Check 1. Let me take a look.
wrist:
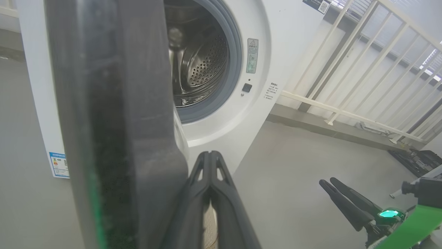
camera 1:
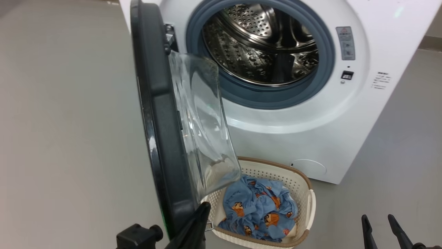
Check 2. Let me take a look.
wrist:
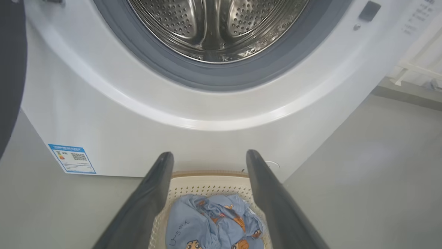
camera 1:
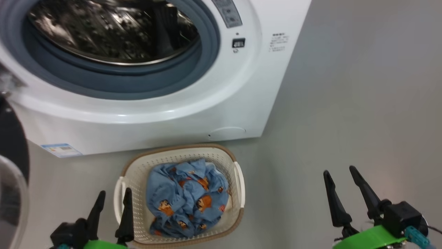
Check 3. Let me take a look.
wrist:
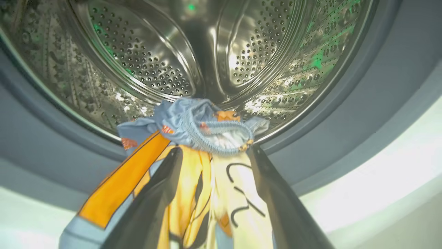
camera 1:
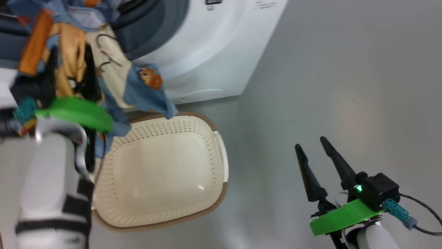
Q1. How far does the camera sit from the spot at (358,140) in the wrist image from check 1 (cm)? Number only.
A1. 154.3

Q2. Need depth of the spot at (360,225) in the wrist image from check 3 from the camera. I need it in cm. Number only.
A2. 16.7

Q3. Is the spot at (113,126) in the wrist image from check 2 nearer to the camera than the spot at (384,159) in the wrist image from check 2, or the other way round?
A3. spot at (113,126) in the wrist image from check 2

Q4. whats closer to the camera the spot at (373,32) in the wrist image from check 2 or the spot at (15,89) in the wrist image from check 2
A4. spot at (15,89) in the wrist image from check 2

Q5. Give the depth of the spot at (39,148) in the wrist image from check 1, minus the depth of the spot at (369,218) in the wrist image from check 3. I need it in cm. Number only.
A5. 44.2

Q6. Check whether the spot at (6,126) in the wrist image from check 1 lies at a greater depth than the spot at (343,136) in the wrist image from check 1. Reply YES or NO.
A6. NO

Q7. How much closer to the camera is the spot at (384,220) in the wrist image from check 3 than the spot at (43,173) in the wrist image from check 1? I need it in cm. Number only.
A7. 39.0

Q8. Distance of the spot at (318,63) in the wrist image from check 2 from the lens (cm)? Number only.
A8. 28.4

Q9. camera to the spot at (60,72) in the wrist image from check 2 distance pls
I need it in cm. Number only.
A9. 23.0

